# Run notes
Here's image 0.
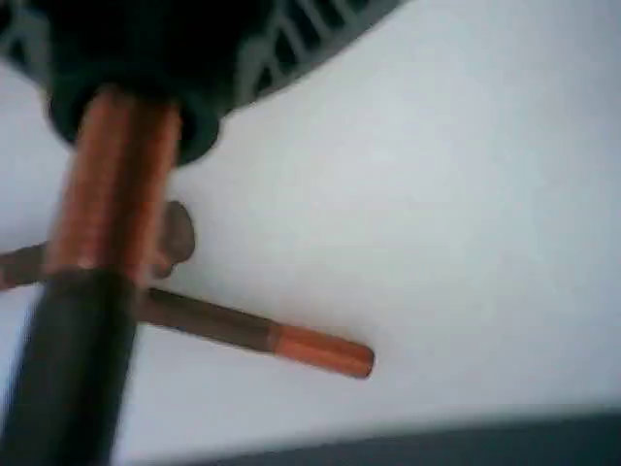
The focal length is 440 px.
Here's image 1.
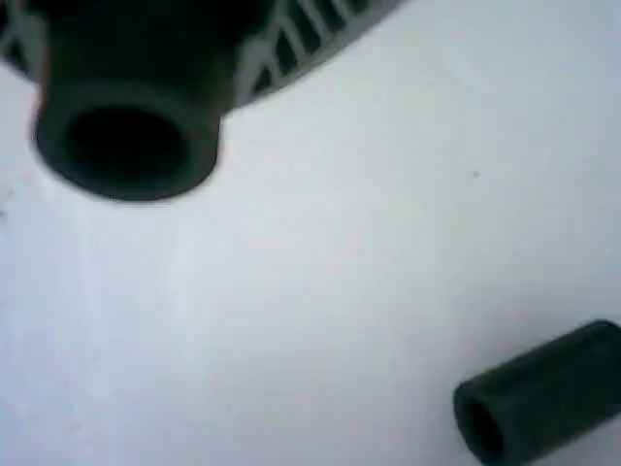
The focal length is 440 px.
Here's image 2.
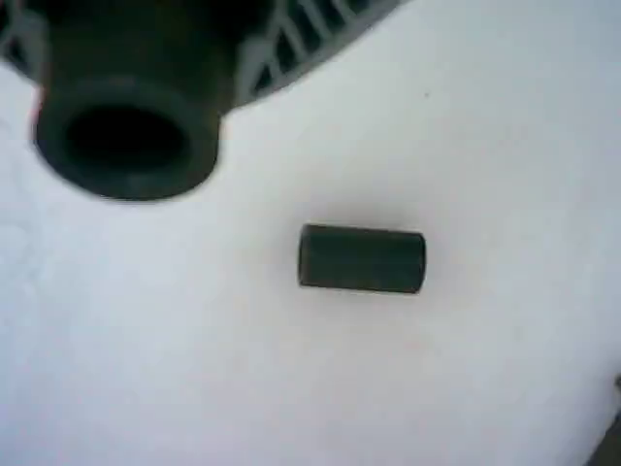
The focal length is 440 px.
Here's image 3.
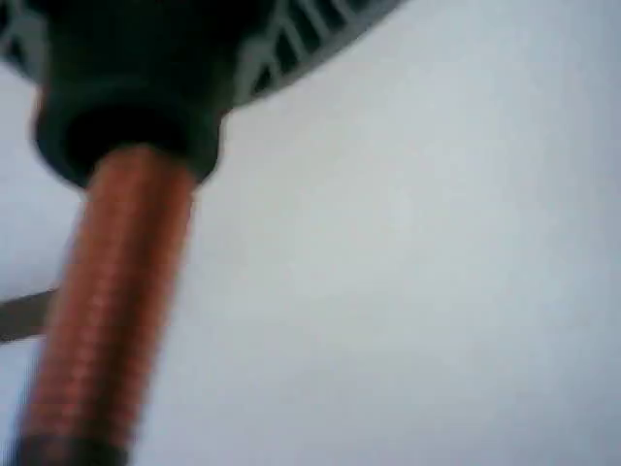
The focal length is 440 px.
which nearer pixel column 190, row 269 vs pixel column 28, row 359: Pixel column 28, row 359
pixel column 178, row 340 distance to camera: 20.9 cm
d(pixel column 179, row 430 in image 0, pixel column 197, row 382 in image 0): 2.2 cm
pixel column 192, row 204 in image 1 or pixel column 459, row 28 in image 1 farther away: Pixel column 192, row 204 in image 1
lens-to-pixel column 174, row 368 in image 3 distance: 20.2 cm
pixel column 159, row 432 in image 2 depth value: 25.8 cm
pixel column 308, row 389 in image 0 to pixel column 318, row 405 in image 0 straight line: 0.9 cm
